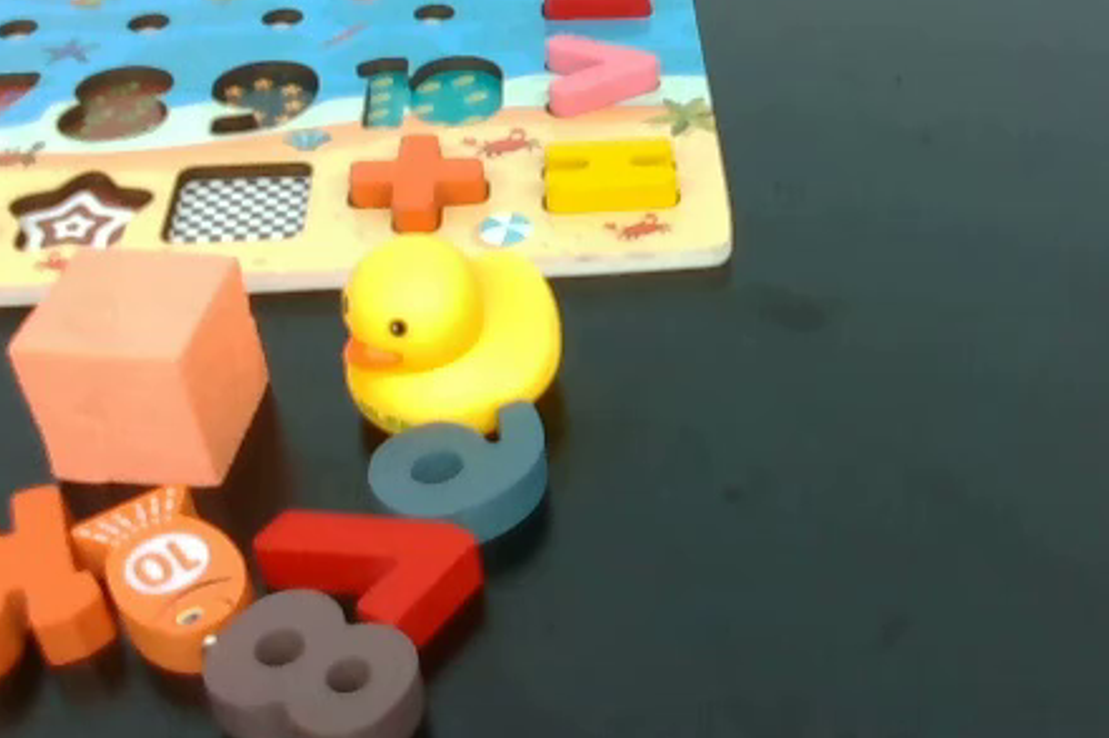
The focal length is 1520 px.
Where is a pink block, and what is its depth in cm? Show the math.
Location: (139, 361)
Endpoints: (134, 483), (140, 254)
Size in pixels = sqrt((140 - 134)^2 + (483 - 254)^2) = 229 px
True size: about 4.4 cm
Depth = focal length * true size / size in pixels = 1520 * 4.4 / 229 = 29.2 cm
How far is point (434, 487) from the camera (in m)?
0.282
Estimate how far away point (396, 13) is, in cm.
43.8
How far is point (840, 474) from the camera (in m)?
0.298
